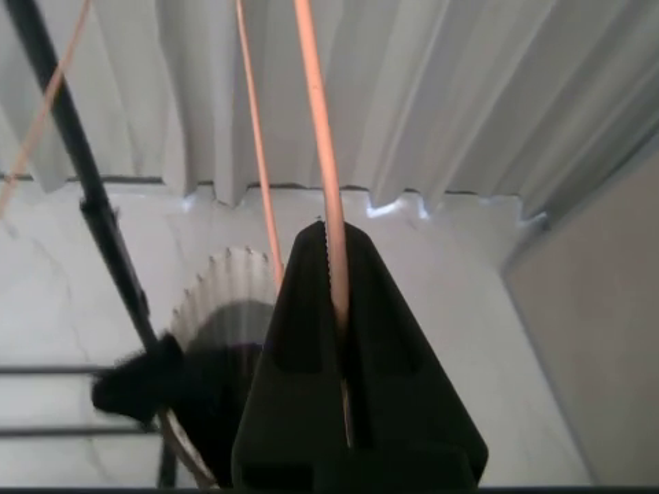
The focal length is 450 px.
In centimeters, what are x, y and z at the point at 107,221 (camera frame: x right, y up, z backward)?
(-24.2, 2.8, -46.6)

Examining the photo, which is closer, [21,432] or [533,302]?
[21,432]

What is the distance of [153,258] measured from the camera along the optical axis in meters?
1.248

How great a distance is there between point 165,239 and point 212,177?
0.811ft

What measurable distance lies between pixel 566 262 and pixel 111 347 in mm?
1201

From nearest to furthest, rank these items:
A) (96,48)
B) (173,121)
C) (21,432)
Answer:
(21,432) < (96,48) < (173,121)

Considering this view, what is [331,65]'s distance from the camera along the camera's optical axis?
112.1cm

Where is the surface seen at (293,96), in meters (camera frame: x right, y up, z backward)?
(-0.098, 0.397, -1.173)

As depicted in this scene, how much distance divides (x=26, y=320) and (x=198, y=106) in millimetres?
713

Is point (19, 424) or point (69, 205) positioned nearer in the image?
point (19, 424)

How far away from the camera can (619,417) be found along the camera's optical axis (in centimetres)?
106.6

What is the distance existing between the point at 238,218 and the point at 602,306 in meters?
1.003

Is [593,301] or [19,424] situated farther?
[593,301]

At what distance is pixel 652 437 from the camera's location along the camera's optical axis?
99.7 centimetres

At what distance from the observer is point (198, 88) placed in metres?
1.113

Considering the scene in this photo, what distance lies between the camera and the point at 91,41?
1041 millimetres

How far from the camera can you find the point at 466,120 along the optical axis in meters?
1.280

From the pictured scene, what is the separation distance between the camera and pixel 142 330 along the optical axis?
2.217 ft

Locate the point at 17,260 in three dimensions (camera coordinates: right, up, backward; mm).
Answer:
(-869, -36, -1163)

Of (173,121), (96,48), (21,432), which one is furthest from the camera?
(173,121)

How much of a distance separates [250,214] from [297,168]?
208 millimetres

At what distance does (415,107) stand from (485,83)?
183mm

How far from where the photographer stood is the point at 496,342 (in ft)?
4.286
